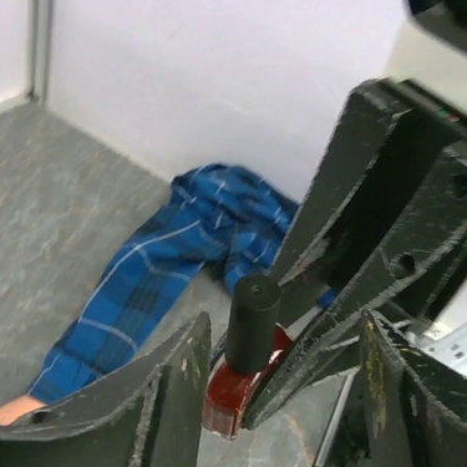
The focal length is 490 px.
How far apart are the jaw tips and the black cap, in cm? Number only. 1.3
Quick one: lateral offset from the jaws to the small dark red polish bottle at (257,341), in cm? left 0.9
